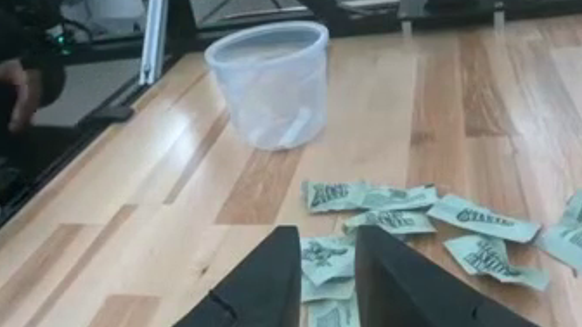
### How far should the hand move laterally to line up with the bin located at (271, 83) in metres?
left by 0.014 m

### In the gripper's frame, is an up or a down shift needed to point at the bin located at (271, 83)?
down

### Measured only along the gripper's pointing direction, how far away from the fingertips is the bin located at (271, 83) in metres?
0.343 m

